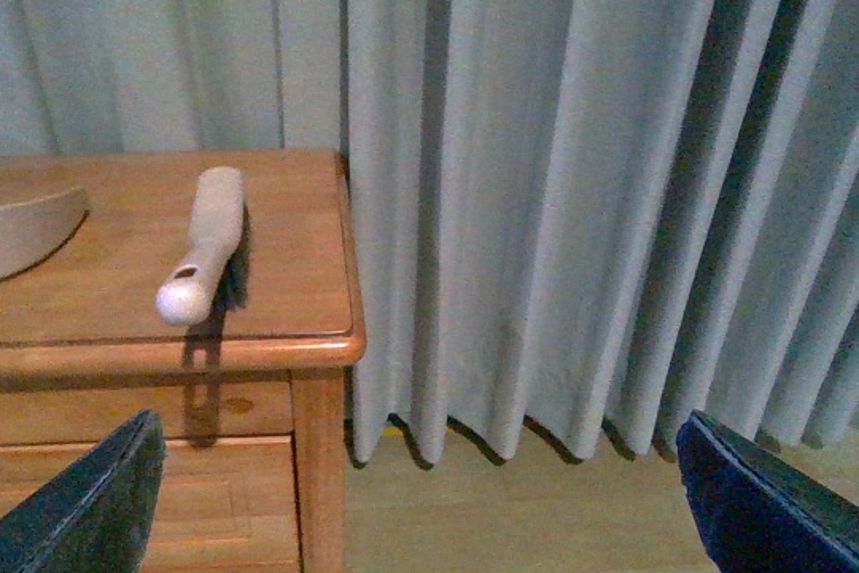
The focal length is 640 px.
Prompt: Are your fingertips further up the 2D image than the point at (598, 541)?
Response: yes

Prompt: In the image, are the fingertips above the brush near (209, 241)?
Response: no

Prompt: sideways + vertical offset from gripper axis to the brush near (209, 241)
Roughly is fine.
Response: 11 cm left / 11 cm down

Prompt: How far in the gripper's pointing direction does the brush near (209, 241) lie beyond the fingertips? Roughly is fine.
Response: approx. 30 cm

